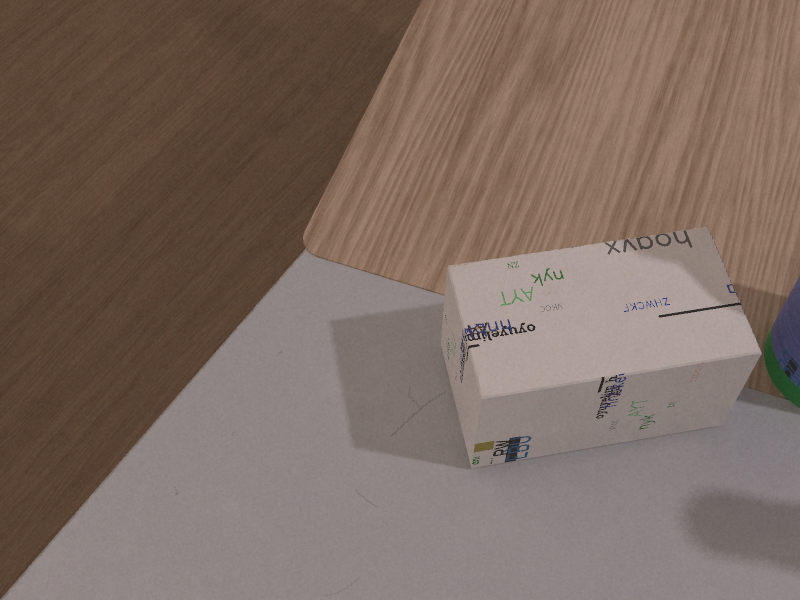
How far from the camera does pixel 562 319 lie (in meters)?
0.520

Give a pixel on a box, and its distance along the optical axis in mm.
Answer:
[593,345], 512 mm

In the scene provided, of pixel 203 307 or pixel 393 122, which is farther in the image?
pixel 203 307

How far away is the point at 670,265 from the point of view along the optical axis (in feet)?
1.763

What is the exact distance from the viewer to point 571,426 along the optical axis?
539 mm

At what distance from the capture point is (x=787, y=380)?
57.4 centimetres

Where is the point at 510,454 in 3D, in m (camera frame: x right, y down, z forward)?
(0.054, 0.076, 0.553)

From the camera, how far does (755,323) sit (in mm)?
607

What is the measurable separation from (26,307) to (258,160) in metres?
0.448

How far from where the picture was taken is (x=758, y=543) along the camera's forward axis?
1.771 ft

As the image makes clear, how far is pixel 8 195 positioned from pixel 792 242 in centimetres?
149.0

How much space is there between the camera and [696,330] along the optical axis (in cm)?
51.7

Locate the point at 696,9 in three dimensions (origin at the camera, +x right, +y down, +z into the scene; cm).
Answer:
(19.6, -19.2, 74.2)

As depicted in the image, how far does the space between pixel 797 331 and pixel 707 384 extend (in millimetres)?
60

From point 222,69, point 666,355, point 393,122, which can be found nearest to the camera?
point 666,355

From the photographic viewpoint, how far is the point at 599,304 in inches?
20.65

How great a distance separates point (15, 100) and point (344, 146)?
585 mm
